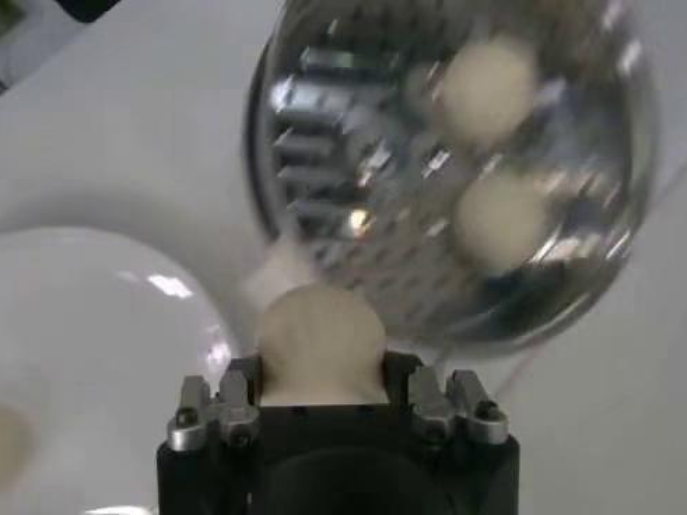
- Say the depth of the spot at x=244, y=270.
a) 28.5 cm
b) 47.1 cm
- b) 47.1 cm
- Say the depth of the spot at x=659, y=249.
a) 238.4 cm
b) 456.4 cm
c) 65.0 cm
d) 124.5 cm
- c) 65.0 cm
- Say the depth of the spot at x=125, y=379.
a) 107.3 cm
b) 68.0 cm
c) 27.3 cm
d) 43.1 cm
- d) 43.1 cm
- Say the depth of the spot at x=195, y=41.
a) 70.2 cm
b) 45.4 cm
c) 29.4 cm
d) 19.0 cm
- b) 45.4 cm
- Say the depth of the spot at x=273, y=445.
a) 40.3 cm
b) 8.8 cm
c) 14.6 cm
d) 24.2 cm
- c) 14.6 cm
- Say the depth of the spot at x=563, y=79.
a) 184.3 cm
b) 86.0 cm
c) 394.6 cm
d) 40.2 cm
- d) 40.2 cm
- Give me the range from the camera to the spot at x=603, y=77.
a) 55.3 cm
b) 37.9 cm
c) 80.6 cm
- b) 37.9 cm
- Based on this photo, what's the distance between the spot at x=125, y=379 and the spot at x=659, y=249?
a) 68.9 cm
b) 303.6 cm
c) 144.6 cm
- a) 68.9 cm
